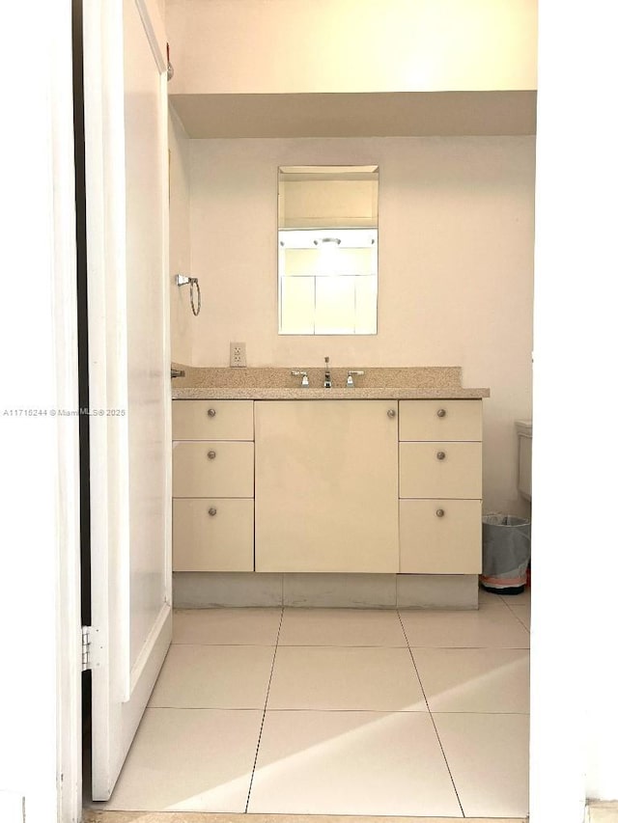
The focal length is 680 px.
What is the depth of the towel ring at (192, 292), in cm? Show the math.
Opposite edges: (177, 274), (199, 314)
Actual size ≈ 19.1 cm
Size in the image = √((199 - 177)² + (314 - 274)²) = 46 px
Distance from the camera = focal length × actual size / size in the image = 680 × 19.1 / 46 = 282.3 cm
